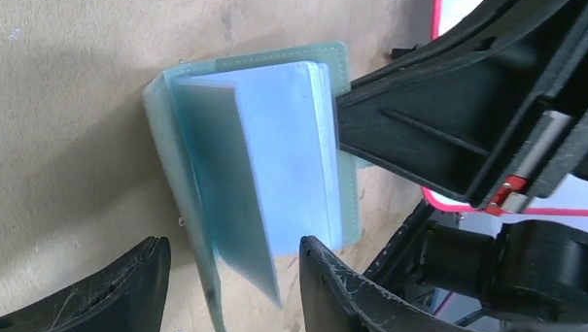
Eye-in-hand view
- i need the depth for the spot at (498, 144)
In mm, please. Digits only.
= 179
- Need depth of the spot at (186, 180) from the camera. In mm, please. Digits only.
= 172
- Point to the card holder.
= (264, 153)
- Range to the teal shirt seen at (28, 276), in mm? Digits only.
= no teal shirt visible
